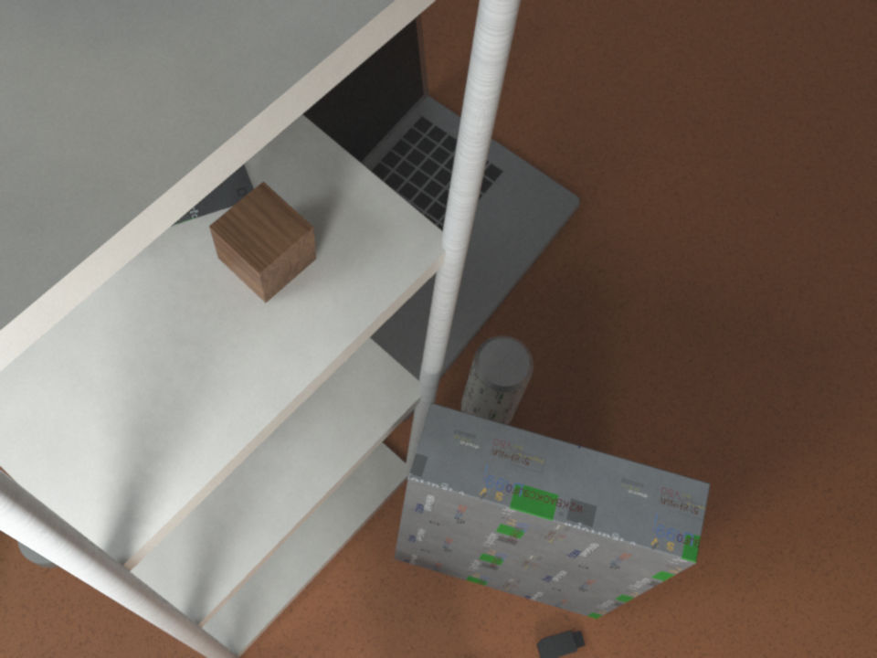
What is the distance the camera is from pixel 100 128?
286mm

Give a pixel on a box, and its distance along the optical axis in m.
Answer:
(544,515), 0.686 m

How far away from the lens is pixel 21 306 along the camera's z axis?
10.43 inches

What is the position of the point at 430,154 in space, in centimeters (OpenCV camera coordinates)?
(-0.8, -18.9, 113.2)

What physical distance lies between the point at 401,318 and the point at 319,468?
336 millimetres

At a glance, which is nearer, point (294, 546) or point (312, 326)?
point (312, 326)

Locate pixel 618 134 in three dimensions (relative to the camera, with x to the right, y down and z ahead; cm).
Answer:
(20.2, -21.9, 117.3)

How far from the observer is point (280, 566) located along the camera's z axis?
95.2cm

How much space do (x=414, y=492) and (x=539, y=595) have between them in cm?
27.8

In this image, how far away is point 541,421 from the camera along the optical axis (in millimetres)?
1039

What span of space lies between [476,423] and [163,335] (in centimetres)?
25.6

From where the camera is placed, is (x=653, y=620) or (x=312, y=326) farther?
(x=653, y=620)

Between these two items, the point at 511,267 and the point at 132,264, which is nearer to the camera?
the point at 132,264

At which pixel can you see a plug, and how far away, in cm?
(560, 644), 94.9 cm

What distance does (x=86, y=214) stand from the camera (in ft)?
0.906

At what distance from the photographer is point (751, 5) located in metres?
1.256

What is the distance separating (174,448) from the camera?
0.498 m

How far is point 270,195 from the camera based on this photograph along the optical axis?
1.682 feet

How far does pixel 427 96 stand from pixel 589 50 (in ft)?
0.679
